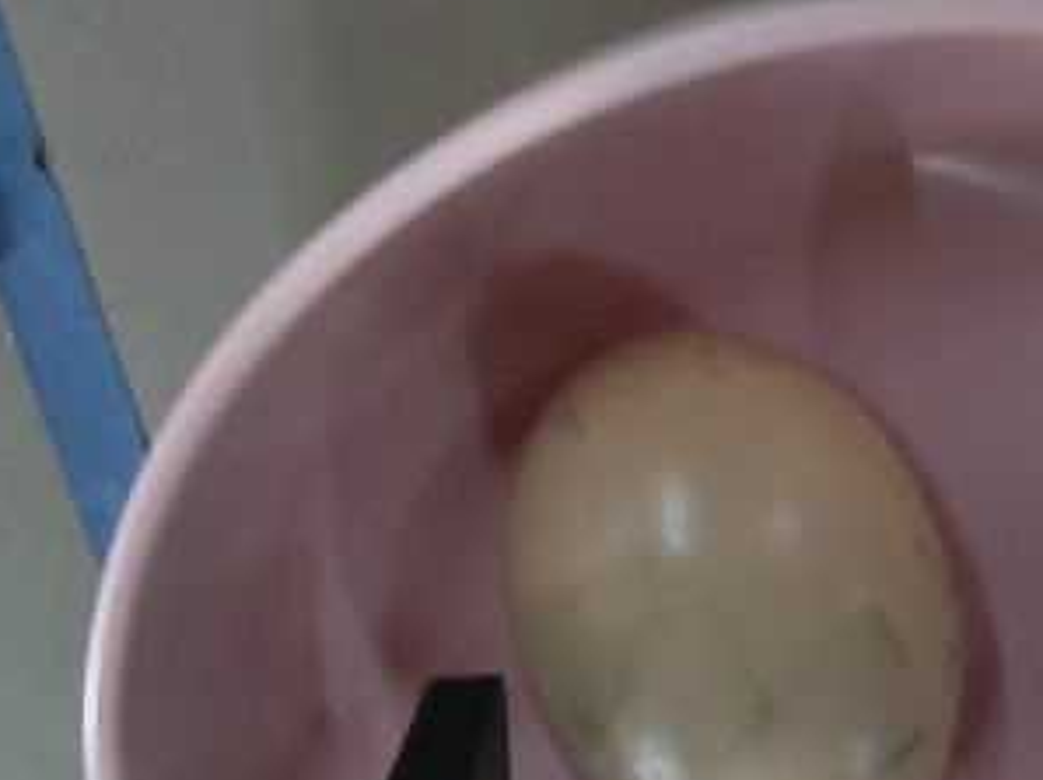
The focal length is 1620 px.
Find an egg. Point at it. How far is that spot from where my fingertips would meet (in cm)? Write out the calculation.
Where the fingertips would meet: at (852, 750), depth ≈ 16.0 cm
Egg: at (729, 575), depth ≈ 14.4 cm
Forward = object depth - fingertip depth = 14.4 - 16.0 = -1.6 cm
Right of the fingertips ≈ -1.2 cm
Down from the fingertips ≈ -2.2 cm
Total distance = sqrt(forward^2 + right^2 + down^2) = sqrt((-1.6)^2 + (-1.2)^2 + (-2.2)^2) = 3.0 cm
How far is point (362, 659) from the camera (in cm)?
15.9
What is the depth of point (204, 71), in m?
0.161
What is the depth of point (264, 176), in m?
0.165
